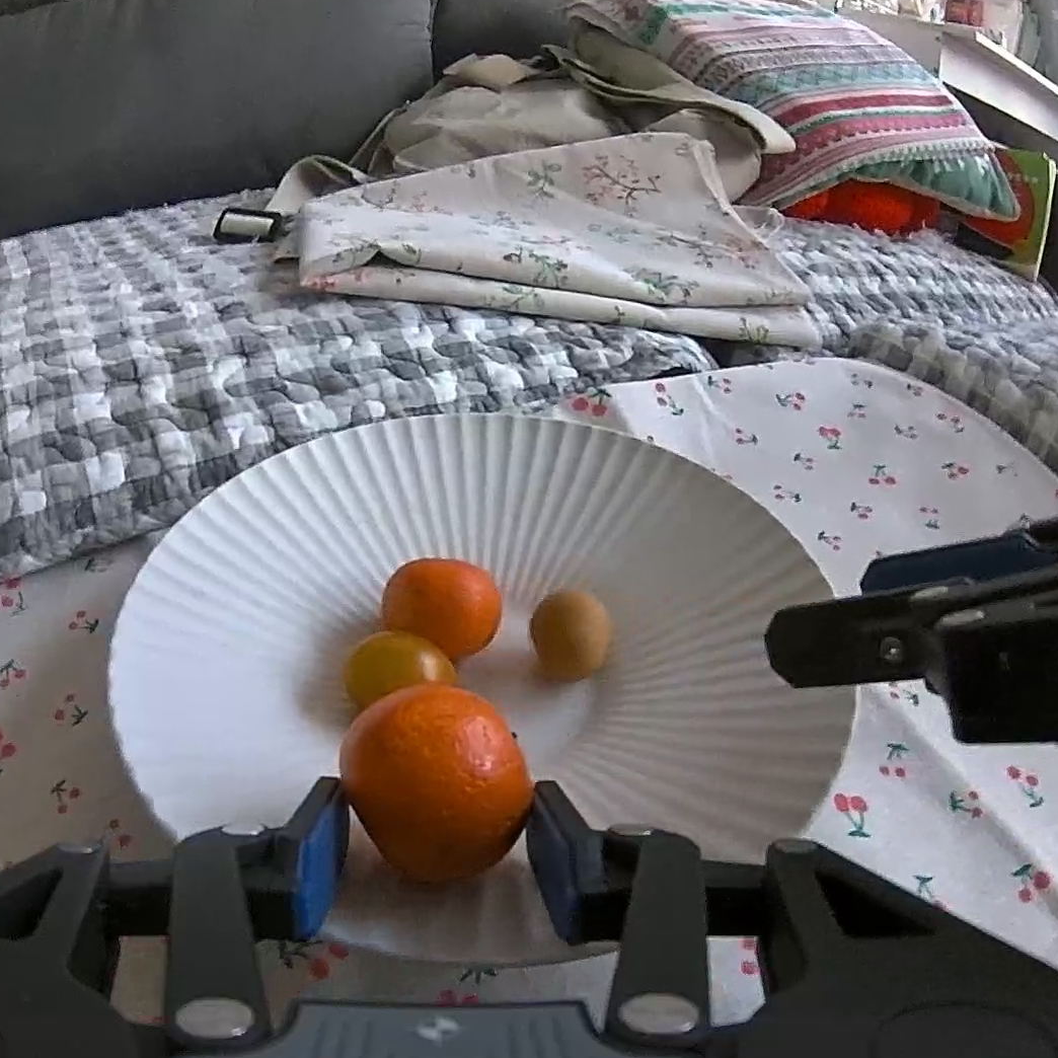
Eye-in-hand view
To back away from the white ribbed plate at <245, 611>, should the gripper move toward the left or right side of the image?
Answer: right
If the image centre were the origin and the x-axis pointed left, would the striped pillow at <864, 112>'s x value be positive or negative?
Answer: negative
